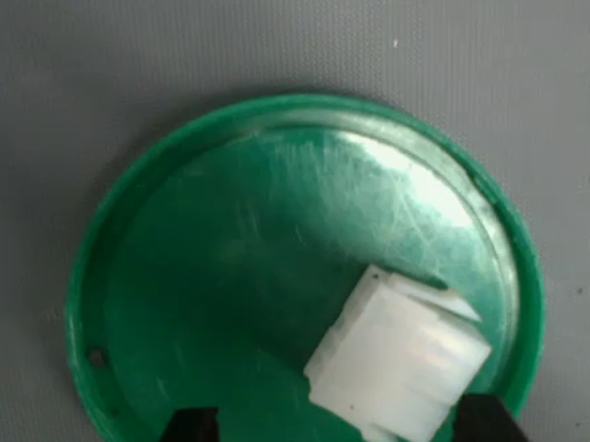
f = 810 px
[request] What depth would a depth sensor at the camera report for the green lid located at [271, 267] in mm? A rough figure will do. Spell it out.
[reply] one hundred fifty-three millimetres
[request] How far from the camera would you say the surface at [132, 24] is in mm? A rough figure will do. Spell it out.
[reply] one hundred forty-two millimetres
[request] Depth estimate for the white terminal located at [401, 358], please. Answer in mm. A rough figure will do. Spell it out.
[reply] one hundred fifty-six millimetres
[request] How far is the surface at [325, 64] from where the picture was taken in mm? A rough figure will do. Spell it out.
[reply] one hundred forty-five millimetres
[request] Tell me how far into the scene the surface at [184, 176] sits, measured from the camera. Answer in mm. A rough figure will do. Spell it out.
[reply] one hundred forty-eight millimetres
